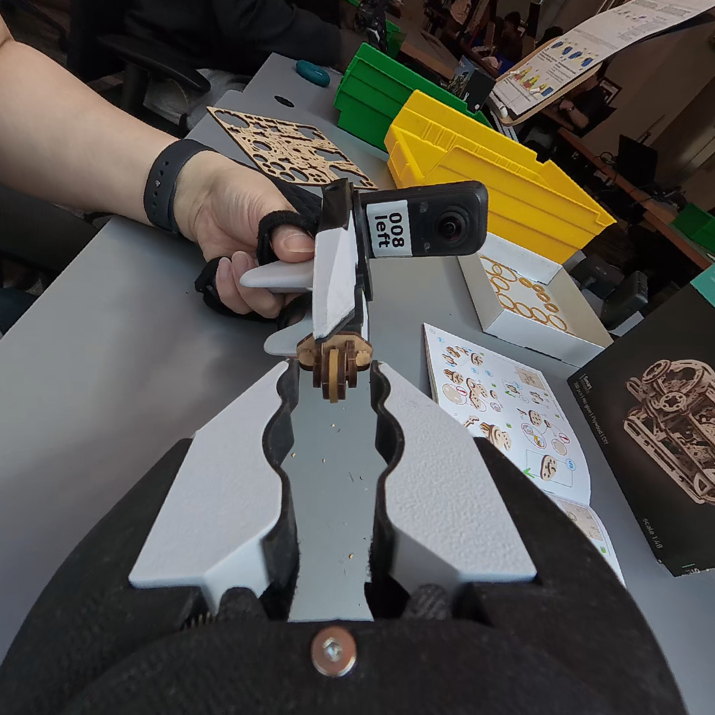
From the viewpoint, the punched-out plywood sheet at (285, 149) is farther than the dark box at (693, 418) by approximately 21.5 cm.
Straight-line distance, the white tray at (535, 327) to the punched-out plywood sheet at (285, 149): 38.5 cm.
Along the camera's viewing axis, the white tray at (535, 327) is 41.0 cm out.
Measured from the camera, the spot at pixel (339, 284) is 16.7 cm away.
